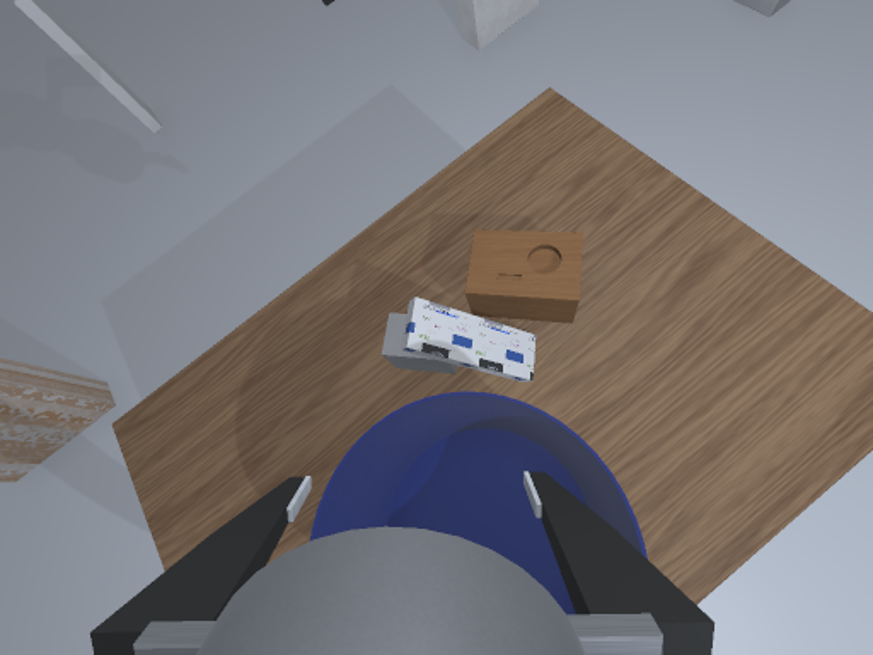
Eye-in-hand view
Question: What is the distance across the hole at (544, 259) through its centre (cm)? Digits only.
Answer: 4

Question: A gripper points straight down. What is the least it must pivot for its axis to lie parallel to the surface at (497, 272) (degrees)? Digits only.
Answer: 87

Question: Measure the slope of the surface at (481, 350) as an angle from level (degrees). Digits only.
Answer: 38

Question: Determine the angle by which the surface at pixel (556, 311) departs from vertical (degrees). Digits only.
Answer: 0

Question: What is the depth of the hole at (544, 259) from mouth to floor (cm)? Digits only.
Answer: 1

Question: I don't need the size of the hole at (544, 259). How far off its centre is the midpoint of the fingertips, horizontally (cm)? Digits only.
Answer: 24

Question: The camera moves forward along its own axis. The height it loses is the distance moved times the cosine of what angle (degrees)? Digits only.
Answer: 23

